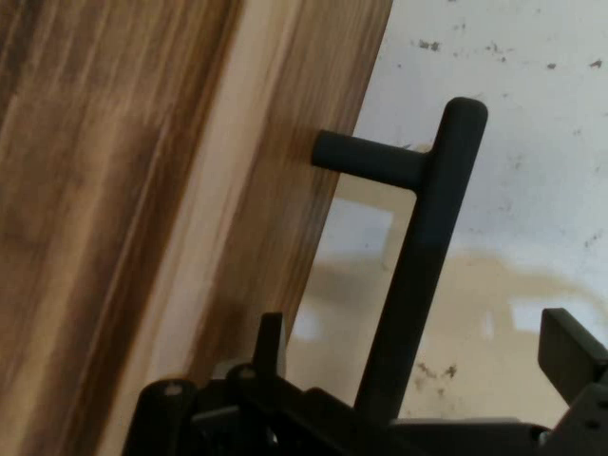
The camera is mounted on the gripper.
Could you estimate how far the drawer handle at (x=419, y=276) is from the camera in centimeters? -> 19.3 cm.
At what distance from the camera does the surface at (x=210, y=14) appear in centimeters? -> 14.9 cm.
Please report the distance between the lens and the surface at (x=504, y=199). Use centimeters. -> 25.6 cm.
